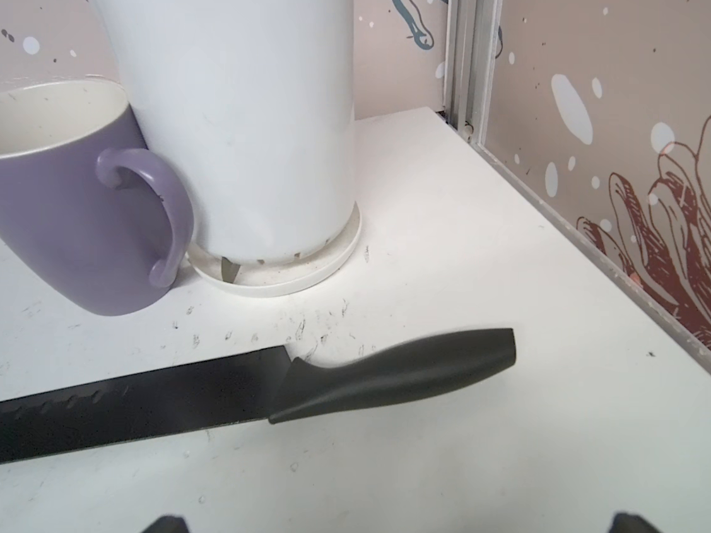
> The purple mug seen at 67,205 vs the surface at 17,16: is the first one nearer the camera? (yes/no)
Yes.
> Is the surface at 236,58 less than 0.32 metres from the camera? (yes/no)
Yes.
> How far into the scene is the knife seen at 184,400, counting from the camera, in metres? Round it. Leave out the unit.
0.22
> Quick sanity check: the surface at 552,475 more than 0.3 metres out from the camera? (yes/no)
No.
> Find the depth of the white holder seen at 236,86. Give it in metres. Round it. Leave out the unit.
0.20
